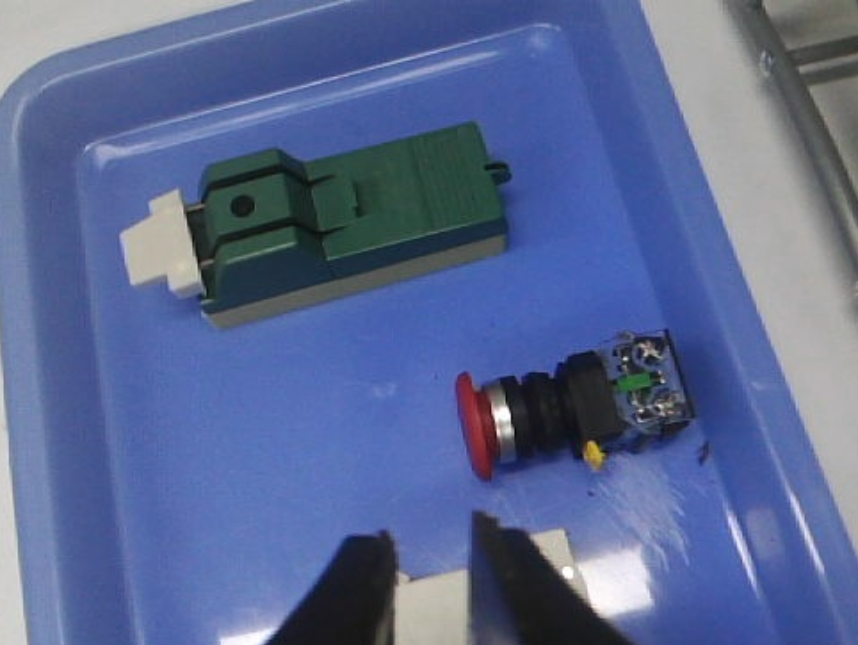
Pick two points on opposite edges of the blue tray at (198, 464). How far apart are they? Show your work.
Actual span: about 26.9 cm
Edges: (7, 392), (785, 389)
Span in pixels = sqrt((785 - 7)^2 + (392 - 389)^2) = 778 px
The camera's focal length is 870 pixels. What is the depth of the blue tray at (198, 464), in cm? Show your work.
Distance from the camera = focal length * actual span / span in pixels = 870 * 26.9 / 778 = 30.1 cm
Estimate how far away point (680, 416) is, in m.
0.289
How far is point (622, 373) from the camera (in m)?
0.293
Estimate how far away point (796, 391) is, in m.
0.319
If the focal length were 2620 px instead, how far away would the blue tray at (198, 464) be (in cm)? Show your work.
Distance from the camera = focal length * actual span / span in pixels = 2620 * 26.9 / 778 = 90.6 cm
